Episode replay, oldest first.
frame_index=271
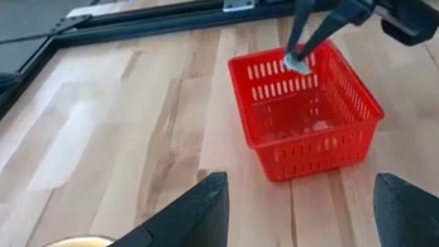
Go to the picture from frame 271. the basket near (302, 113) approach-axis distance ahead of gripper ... 311 millimetres
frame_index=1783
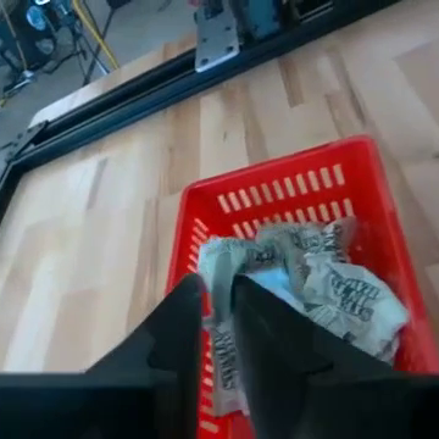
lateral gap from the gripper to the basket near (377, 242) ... right 87 millimetres
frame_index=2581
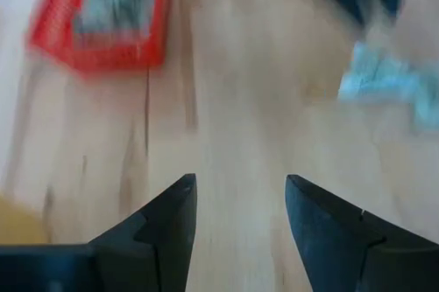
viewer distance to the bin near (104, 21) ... 252 millimetres
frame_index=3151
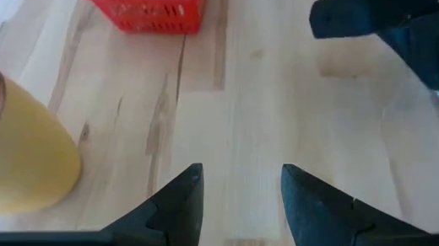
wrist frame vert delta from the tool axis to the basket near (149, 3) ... up 78 millimetres
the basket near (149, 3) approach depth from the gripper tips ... 174 millimetres
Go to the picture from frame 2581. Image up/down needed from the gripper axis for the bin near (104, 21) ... up
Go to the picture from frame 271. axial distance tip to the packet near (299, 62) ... 285 millimetres
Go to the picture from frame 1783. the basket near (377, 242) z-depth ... 194 millimetres
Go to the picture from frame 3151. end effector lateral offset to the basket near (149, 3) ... left 73 millimetres
